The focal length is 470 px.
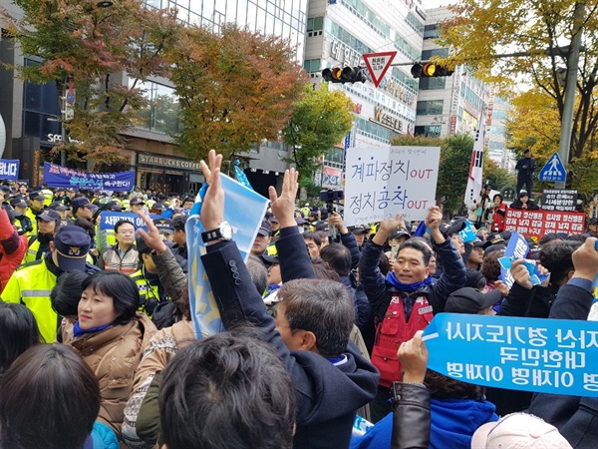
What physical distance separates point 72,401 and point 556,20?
10.2 meters

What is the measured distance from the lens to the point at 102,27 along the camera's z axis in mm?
17156

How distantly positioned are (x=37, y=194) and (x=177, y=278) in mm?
7963

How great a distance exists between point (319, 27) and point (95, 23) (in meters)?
24.2

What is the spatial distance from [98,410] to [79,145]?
18.0 metres

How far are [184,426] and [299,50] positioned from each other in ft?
125

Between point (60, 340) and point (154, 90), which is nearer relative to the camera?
point (60, 340)

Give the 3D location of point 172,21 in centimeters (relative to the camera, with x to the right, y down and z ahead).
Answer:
(-521, -839, 1934)

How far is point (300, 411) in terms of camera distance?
1.51 meters

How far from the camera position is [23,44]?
17.1 m

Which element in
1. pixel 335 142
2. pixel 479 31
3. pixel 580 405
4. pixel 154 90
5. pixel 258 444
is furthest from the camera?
pixel 335 142

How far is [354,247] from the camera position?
492cm

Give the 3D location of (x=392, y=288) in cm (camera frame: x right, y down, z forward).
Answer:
(68, 47, 340)

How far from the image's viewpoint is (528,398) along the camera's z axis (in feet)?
8.98

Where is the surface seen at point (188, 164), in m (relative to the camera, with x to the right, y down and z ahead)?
(-7.50, -4.10, 31.84)

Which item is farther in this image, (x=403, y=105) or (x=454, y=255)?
(x=403, y=105)

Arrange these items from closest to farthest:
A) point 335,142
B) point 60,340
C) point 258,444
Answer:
1. point 258,444
2. point 60,340
3. point 335,142

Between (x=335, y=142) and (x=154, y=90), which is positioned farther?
(x=335, y=142)

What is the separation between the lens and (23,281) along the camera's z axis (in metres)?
3.44

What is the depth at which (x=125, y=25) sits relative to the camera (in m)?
17.8

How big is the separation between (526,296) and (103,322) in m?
2.35

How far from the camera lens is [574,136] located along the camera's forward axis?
472 inches

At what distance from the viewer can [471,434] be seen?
67.9 inches
